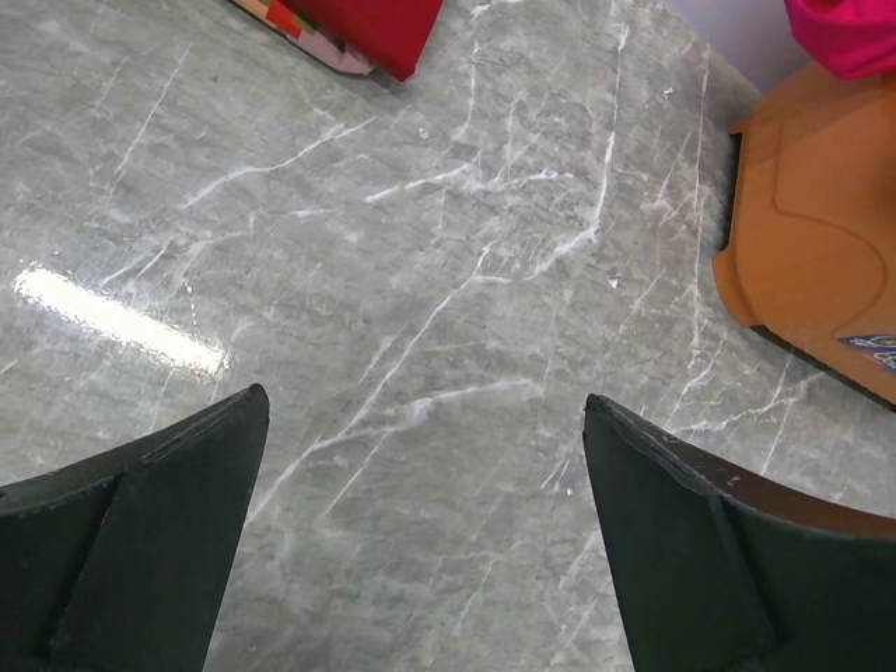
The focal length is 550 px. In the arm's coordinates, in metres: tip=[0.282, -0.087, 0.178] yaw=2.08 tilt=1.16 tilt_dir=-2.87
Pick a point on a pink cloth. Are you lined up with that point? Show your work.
Pink cloth: at (847, 34)
Where the gripper would land if lowered vertically: (288, 430)
Gap right in the picture: about 0.290 m
Gap up in the picture: about 0.247 m
Picture right, in the arm's axes = (cos(yaw), sin(yaw)) = (cos(2.08), sin(2.08)) = (-0.487, 0.873)
Picture up, in the arm's axes = (-sin(yaw), cos(yaw)) = (-0.873, -0.487)
Move = gap right * picture right + gap up * picture up = 0.290 * (-0.487, 0.873) + 0.247 * (-0.873, -0.487) = (-0.357, 0.133) m
Target = tip + move = (0.282, -0.087) + (-0.357, 0.133) = (-0.075, 0.046) m
Distance to move = sqrt((-0.357)^2 + 0.133^2) = 0.381 m
Lined up (within 0.02 m)? 0.381 >= 0.02, so no
